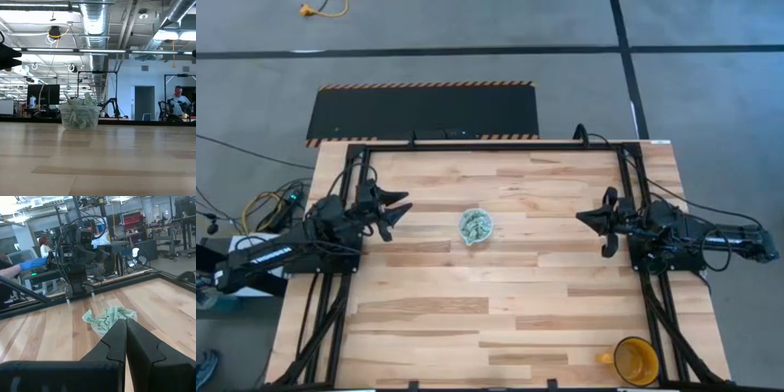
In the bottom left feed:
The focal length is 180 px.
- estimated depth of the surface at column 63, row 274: 713 mm
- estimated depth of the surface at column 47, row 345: 465 mm
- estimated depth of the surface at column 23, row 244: 4301 mm
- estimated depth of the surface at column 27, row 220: 4191 mm
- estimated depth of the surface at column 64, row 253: 555 mm
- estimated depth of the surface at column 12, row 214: 4215 mm
